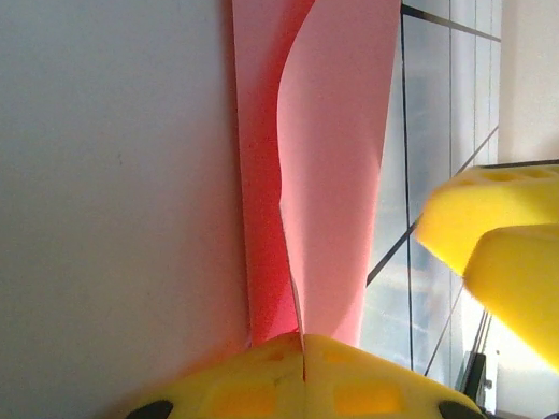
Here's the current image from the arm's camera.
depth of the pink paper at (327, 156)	11.6 cm
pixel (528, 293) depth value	8.2 cm
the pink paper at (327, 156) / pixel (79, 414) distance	8.1 cm
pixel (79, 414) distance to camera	6.4 cm
